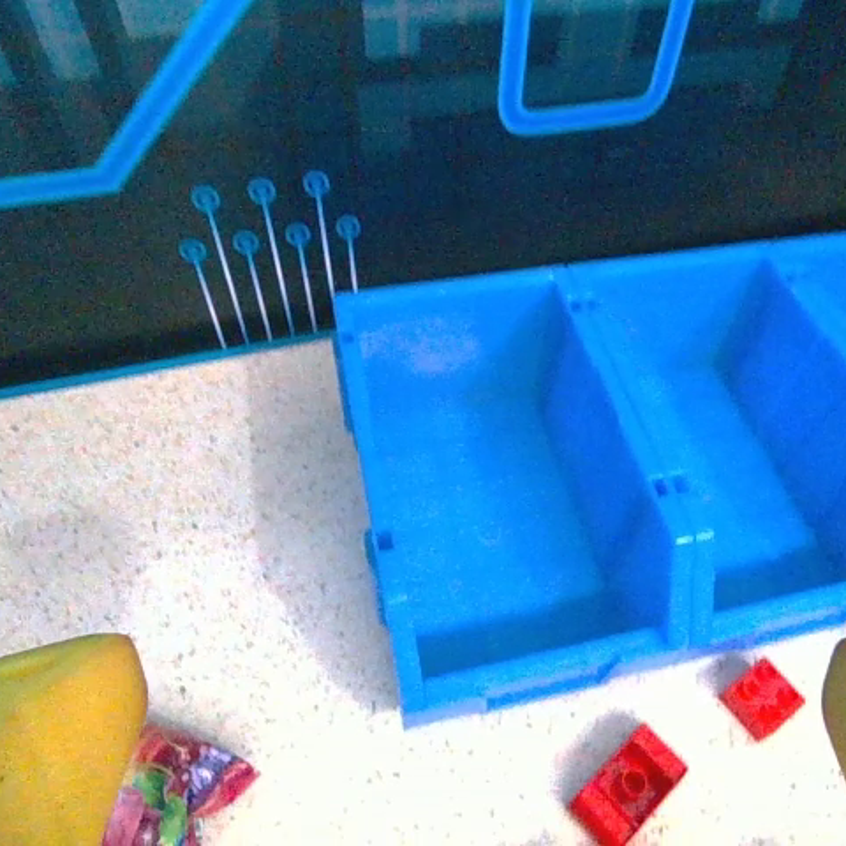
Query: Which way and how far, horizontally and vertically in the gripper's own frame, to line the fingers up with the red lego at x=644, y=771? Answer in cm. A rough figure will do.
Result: 9 cm right / 26 cm down
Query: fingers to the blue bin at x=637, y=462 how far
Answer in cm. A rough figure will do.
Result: approx. 28 cm
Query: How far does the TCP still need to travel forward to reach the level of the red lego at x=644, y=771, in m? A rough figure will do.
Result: approx. 0.17 m
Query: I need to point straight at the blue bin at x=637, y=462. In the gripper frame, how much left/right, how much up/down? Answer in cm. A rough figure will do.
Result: 8 cm right / 11 cm down
